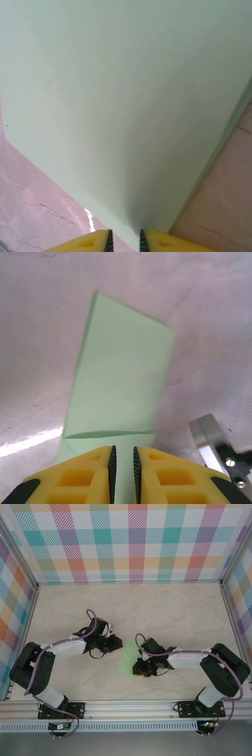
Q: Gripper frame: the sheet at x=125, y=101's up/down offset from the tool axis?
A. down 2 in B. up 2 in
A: B
